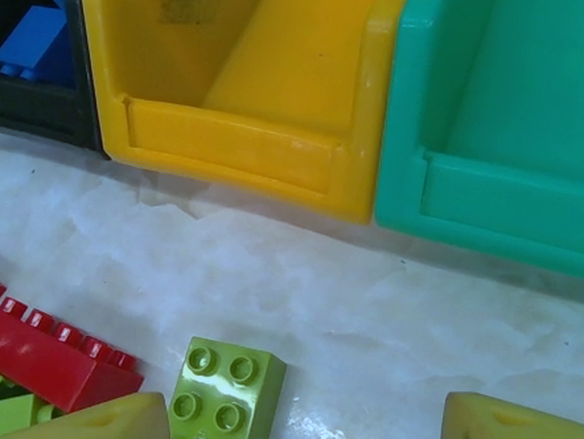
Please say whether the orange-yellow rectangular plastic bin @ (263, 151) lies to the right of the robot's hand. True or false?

False.

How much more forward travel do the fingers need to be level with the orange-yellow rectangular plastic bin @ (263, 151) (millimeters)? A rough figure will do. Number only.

113

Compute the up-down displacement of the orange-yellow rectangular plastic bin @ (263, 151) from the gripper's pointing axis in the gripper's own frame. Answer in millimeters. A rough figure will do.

up: 13

